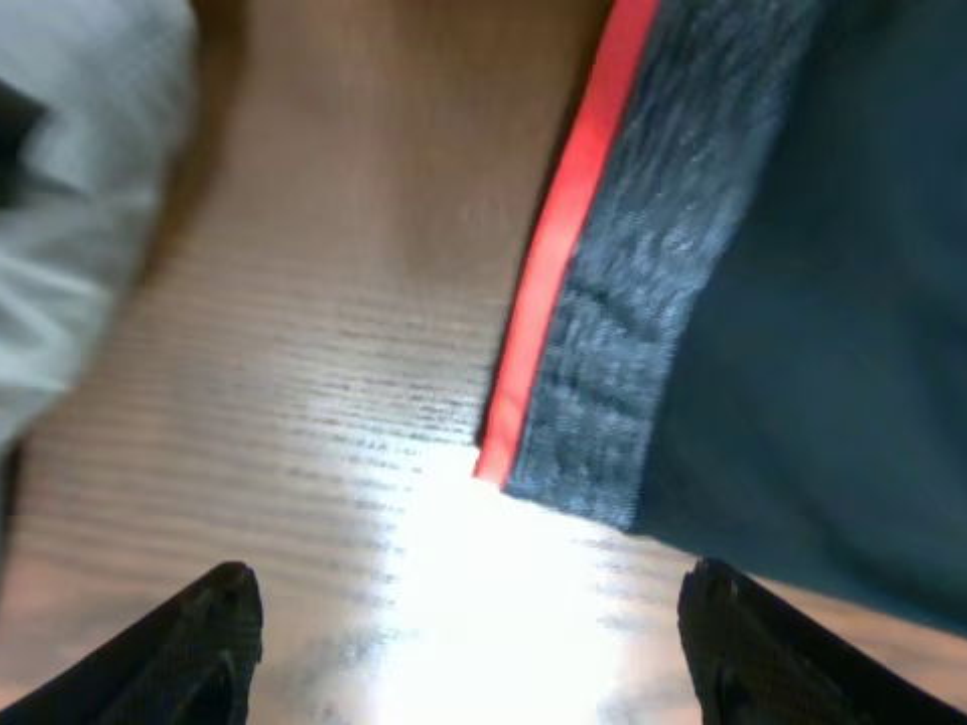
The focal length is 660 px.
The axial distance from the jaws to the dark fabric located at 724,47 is 11 centimetres.
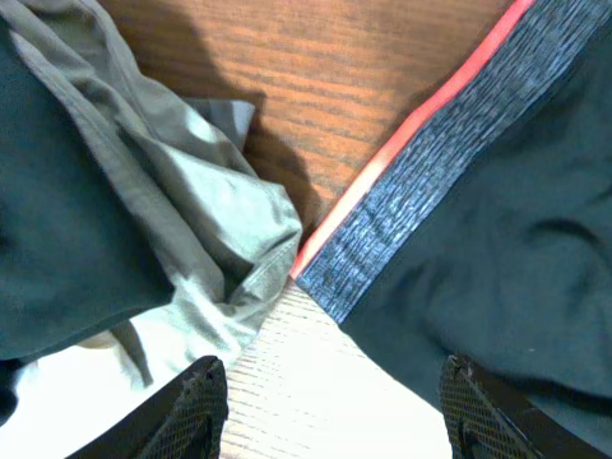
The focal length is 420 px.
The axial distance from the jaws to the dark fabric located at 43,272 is 7 centimetres.
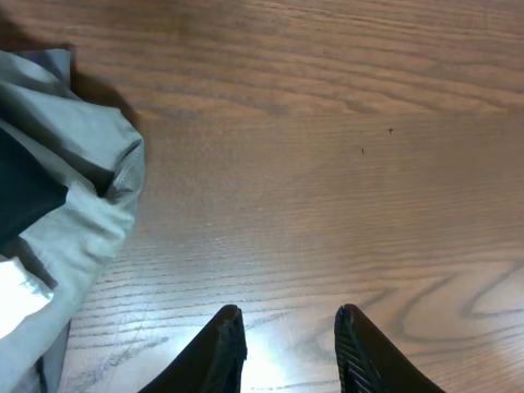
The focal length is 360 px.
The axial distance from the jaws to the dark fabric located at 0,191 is 8 centimetres.
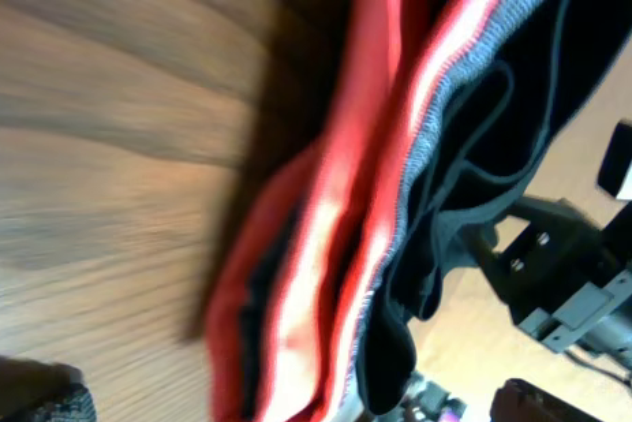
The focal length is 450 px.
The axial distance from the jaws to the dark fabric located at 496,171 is 6 centimetres.
